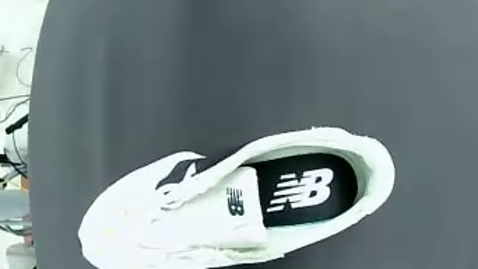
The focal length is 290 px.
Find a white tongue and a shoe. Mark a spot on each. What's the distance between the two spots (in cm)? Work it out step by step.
White tongue: pixel (222, 219), depth ≈ 19.6 cm
Shoe: pixel (192, 212), depth ≈ 20.6 cm
Gap across the image ≈ 2.4 cm
Depth gap = 20.6 − 19.6 = 1.0 cm
Total distance = √(gap across the image² + depth gap²) = √(2.4² + 1.0²) = 2.6 cm
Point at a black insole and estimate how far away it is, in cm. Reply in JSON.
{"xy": [303, 188], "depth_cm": 24.2}
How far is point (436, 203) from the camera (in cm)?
27.4
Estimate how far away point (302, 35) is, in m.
0.29
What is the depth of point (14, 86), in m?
1.14
